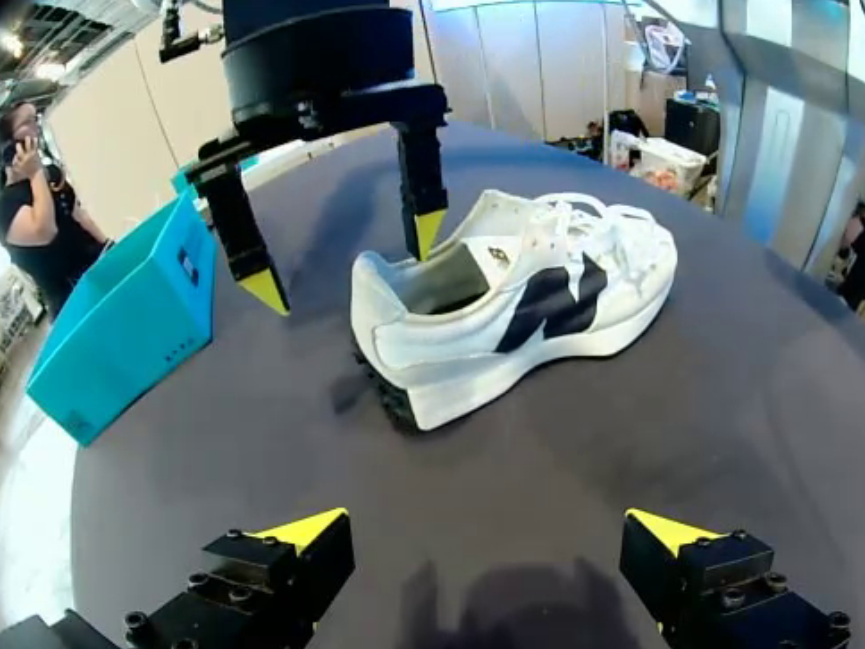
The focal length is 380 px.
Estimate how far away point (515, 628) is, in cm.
18.1
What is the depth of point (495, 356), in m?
0.25
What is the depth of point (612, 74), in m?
2.08
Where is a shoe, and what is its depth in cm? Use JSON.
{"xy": [553, 276], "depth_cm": 23.9}
